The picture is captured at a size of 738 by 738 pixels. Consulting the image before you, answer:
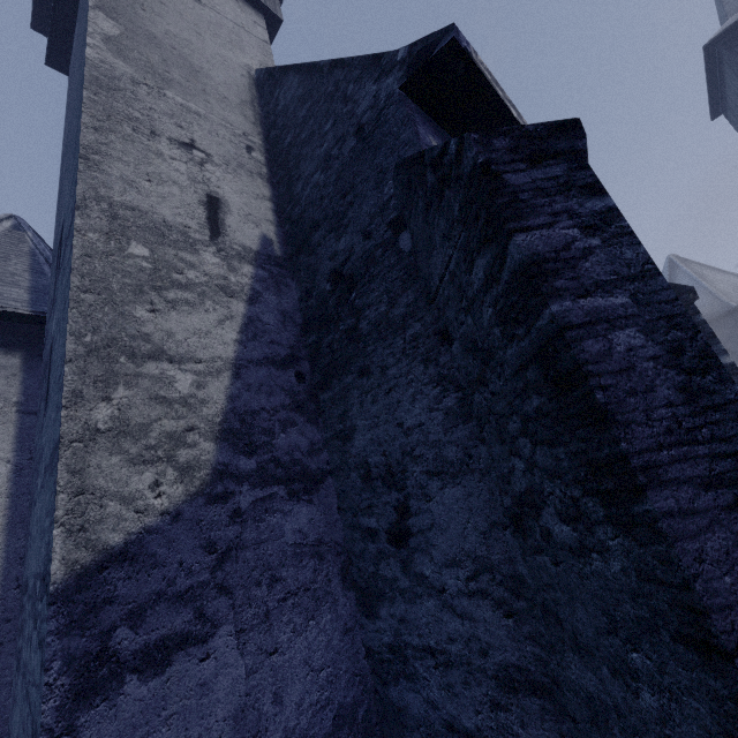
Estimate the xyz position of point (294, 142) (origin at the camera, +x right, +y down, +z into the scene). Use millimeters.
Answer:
(-1121, -3416, 5562)

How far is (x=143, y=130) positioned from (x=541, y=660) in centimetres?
662

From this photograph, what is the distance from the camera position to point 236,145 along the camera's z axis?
5660 mm

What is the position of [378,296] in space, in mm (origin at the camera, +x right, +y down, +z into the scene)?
(104, -764, 3910)

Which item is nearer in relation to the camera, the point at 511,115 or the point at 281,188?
the point at 511,115

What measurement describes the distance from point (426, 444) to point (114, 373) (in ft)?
9.15

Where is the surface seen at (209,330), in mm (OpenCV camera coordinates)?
(-1724, -417, 3982)

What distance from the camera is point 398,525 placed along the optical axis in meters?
3.46

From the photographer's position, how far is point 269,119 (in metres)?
6.31

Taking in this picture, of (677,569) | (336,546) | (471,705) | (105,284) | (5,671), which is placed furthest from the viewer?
(5,671)

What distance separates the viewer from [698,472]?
144 cm

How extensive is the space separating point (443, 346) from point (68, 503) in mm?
3094

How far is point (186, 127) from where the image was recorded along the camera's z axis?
5.09m

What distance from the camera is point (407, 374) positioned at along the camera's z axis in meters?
3.53

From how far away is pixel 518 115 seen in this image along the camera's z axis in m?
4.45

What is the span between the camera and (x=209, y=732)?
2613 mm

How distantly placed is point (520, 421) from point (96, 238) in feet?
13.6

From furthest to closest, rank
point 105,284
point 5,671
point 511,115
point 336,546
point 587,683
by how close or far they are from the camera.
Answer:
point 5,671, point 511,115, point 336,546, point 105,284, point 587,683

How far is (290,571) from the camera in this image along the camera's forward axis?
136 inches

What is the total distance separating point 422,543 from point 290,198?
4952 millimetres

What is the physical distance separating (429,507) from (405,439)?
2.07 feet

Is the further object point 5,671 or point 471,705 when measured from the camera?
point 5,671

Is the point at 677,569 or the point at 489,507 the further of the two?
the point at 489,507
